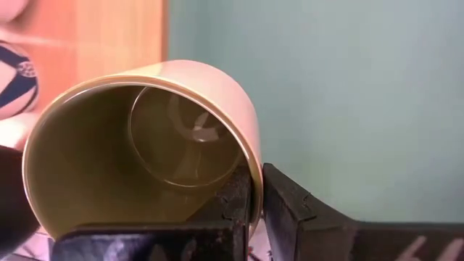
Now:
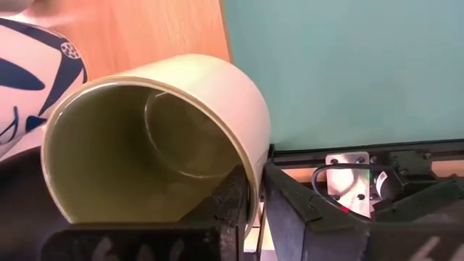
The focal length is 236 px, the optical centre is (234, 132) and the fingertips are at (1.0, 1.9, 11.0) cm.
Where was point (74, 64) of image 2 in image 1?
[26, 82]
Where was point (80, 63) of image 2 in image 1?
[33, 81]
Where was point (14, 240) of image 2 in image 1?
out of view
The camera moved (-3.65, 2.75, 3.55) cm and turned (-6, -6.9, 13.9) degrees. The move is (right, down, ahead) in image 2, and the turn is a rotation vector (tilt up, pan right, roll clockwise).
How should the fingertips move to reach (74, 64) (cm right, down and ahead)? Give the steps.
Same point in image 1: (26, 82)
Lens distortion: small
With the camera's turn undone = (26, 82) rotated by (6, 6.9, -13.9) degrees = (61, 107)
Disparity in y = 107 - 64 = 43 px
Pixels from centre = 107 - 132 = -25 px
Depth = (focal length * move down - pixels from centre * move ahead) / disparity = (236 * 2.75 - (-25) * 3.55) / 43 = (649 - (-88.75)) / 43 = 737.75 / 43 = 17.2 cm
Right of the camera = (x - centre x) * depth / focal length = (74 - 234) * 17.2 / 236 = -11.7 cm
Down from the camera = (y - centre y) * depth / focal length = (64 - 132) * 17.2 / 236 = -5.0 cm
Offset = (right, down, depth) - fingertips = (-11.7, -5.0, 17.2) - (1.0, 1.9, 11.0) = (-12.7, -6.9, 6.2) cm
Would the fingertips close on that exact spot? no
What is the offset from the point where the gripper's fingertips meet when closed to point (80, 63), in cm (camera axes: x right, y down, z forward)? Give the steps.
Same point in image 1: (33, 81)
Lens distortion: small
With the camera's turn undone = (33, 81) rotated by (6, 6.9, -13.9) degrees = (66, 104)
Disparity in y = 104 - 63 = 41 px
Pixels from centre = 104 - 132 = -28 px
Depth = (focal length * move down - pixels from centre * move ahead) / disparity = (236 * 2.75 - (-28) * 3.55) / 41 = (649 - (-99.4)) / 41 = 748.4 / 41 = 18.3 cm
Right of the camera = (x - centre x) * depth / focal length = (80 - 234) * 18.3 / 236 = -11.9 cm
Down from the camera = (y - centre y) * depth / focal length = (63 - 132) * 18.3 / 236 = -5.4 cm
Offset = (right, down, depth) - fingertips = (-11.9, -5.4, 18.3) - (1.0, 1.9, 11.0) = (-12.9, -7.3, 7.3) cm
Would the fingertips close on that exact spot? no
